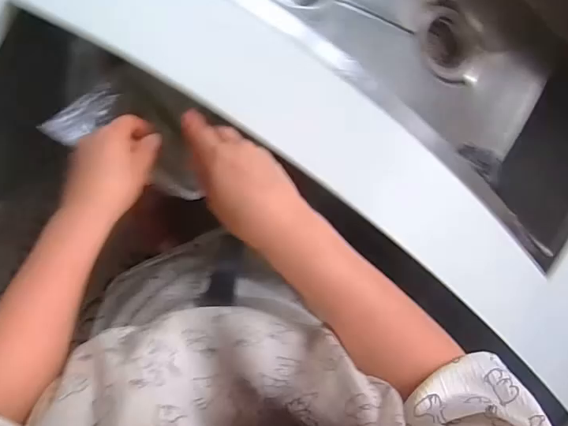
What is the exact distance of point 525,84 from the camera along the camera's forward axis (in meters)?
0.73

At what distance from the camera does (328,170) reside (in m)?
0.48

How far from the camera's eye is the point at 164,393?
26.1 cm

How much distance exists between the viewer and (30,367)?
310 mm

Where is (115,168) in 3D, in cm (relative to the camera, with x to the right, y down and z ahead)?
(-14.0, -3.9, 38.9)

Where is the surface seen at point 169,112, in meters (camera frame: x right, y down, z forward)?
(-0.118, -0.109, 0.504)

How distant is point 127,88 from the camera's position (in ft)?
1.58

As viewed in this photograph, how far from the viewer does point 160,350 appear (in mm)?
312

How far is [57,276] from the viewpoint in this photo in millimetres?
339

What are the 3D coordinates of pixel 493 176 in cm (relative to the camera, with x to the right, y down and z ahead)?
(31.7, -6.0, 67.4)

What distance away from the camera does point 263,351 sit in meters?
0.33

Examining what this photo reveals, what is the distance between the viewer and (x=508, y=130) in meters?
0.73
